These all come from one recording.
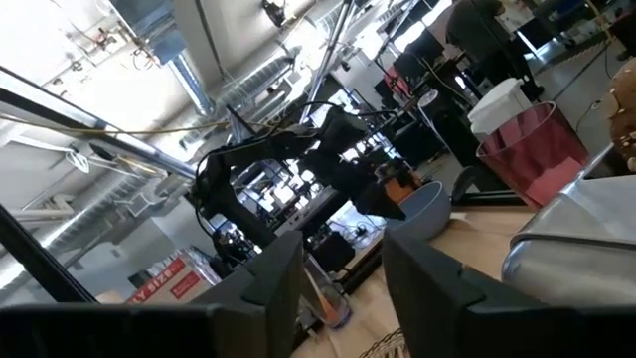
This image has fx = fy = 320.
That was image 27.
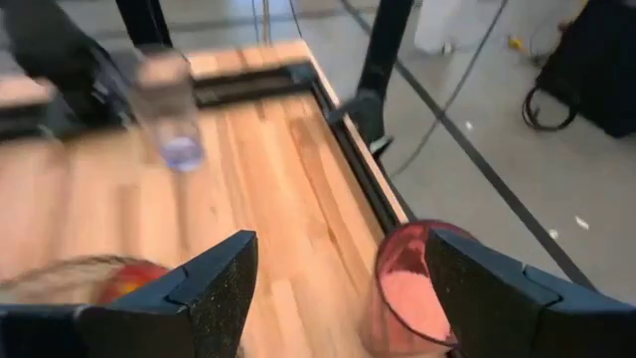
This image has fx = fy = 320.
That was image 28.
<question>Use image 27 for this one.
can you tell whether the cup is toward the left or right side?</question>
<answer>right</answer>
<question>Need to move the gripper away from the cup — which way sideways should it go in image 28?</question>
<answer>right</answer>
